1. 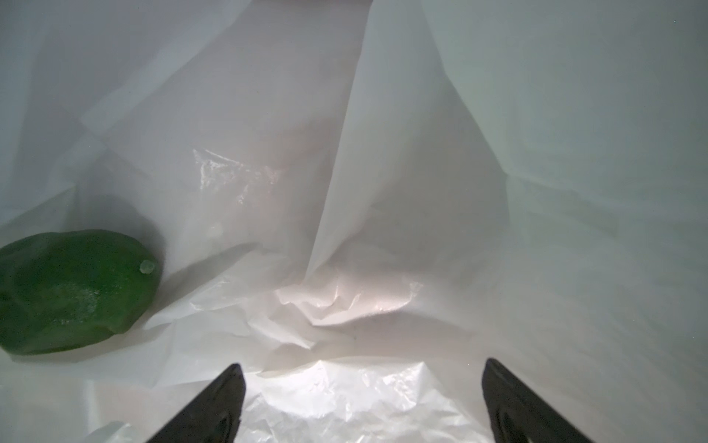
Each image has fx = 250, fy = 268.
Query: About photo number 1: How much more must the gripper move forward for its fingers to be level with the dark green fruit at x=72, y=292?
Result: 4.8 centimeters
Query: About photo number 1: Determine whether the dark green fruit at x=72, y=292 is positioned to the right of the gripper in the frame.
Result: nope
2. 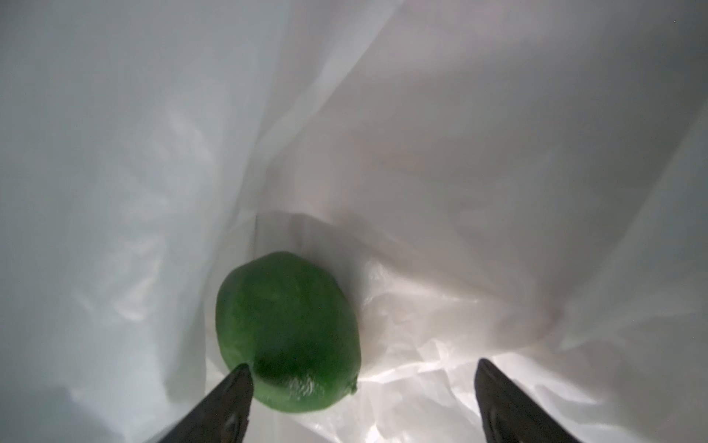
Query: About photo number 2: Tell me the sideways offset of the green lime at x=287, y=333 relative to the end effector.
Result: 3.0 centimeters to the left
